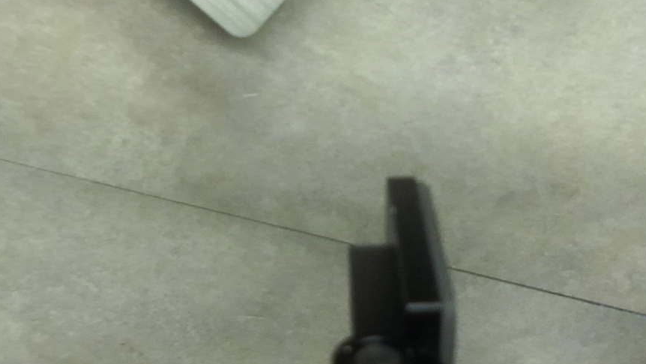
Q: Depth of point [242, 247] from the viewer in cm? Answer in a sentence.
A: Point [242, 247] has a depth from the camera of 29.4 cm.
Q: Depth of point [110, 168] from the viewer in cm? Answer in a sentence.
A: Point [110, 168] has a depth from the camera of 27.3 cm.
Q: Depth of point [614, 286] from the viewer in cm? Answer in a sentence.
A: Point [614, 286] has a depth from the camera of 31.7 cm.
Q: Depth of point [326, 69] from the viewer in cm? Answer in a sentence.
A: Point [326, 69] has a depth from the camera of 26.0 cm.
Q: Depth of point [130, 353] from the viewer in cm? Answer in a sentence.
A: Point [130, 353] has a depth from the camera of 31.6 cm.
